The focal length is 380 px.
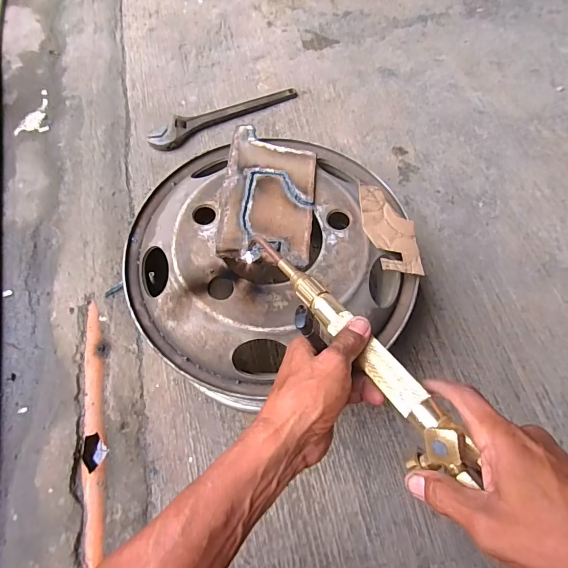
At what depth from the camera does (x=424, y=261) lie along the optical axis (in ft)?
2.544

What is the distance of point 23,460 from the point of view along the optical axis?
0.599 m

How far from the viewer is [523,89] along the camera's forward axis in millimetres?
1012

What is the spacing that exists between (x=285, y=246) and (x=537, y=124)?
82.8cm

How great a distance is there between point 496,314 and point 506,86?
2.210 ft

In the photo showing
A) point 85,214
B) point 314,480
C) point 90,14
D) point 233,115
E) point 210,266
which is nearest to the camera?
point 210,266

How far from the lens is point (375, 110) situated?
96.9cm

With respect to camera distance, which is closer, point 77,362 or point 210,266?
point 210,266

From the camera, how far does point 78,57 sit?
40.33 inches

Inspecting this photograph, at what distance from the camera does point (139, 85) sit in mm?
993

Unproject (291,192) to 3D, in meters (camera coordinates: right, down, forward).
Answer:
(0.011, -0.137, 0.570)

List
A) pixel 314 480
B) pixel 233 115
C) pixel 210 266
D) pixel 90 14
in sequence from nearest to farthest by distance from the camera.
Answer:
1. pixel 210 266
2. pixel 314 480
3. pixel 233 115
4. pixel 90 14

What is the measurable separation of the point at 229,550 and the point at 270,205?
1.387ft

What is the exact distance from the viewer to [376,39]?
3.595ft

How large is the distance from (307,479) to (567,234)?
726 millimetres

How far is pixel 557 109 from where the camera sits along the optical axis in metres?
0.983

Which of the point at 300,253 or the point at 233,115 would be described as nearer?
the point at 300,253

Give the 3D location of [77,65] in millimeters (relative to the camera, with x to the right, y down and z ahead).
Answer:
(-558, -592, 1010)

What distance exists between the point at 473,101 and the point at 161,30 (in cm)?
90.0

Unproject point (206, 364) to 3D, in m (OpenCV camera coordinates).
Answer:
(-0.103, 0.106, 0.505)

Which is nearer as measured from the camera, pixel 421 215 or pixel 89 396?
pixel 89 396

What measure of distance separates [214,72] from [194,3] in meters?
0.347

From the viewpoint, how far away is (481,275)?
769 millimetres
